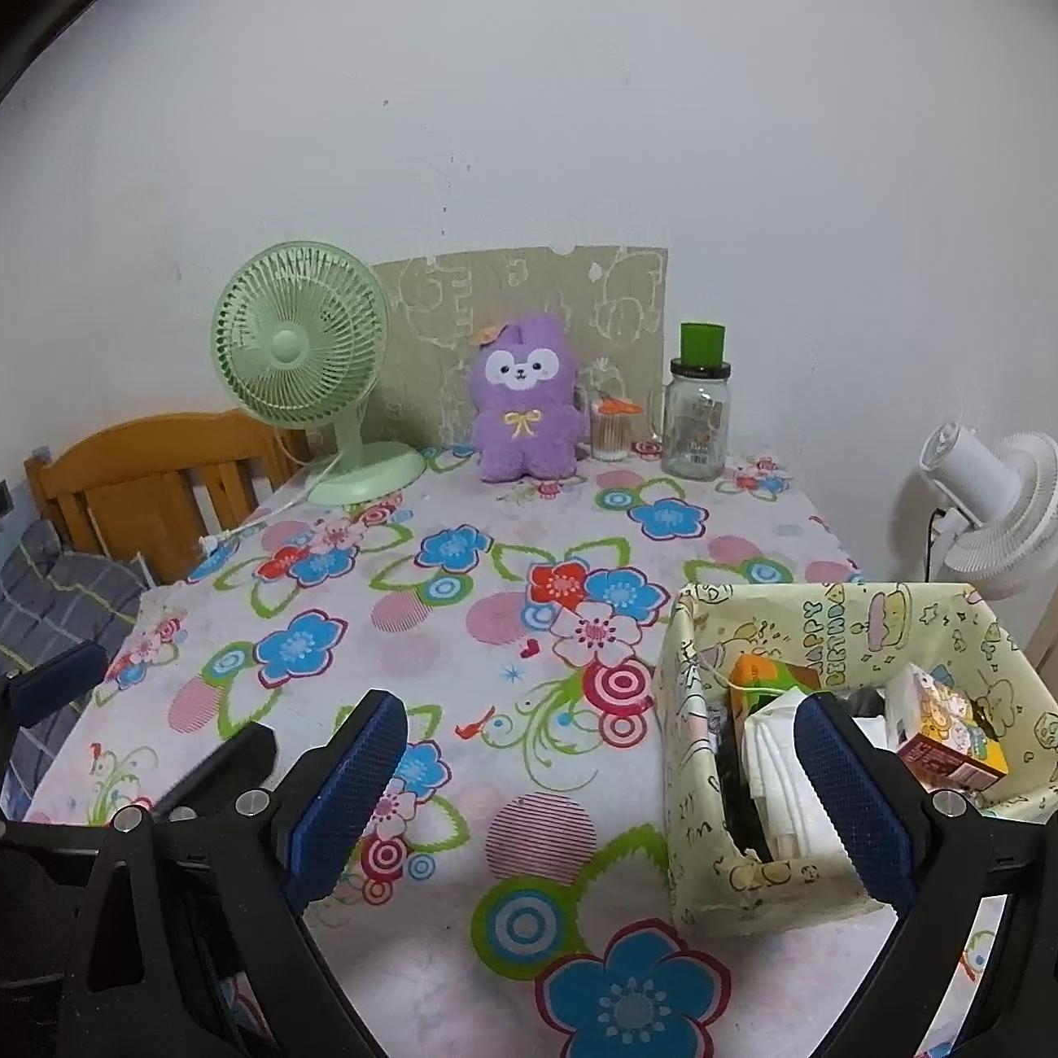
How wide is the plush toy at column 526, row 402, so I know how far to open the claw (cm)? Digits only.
12.8
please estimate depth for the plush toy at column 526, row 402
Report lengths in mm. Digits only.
574
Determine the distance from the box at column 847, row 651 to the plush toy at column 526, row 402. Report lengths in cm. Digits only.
45.4
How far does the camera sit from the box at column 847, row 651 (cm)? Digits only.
26.9
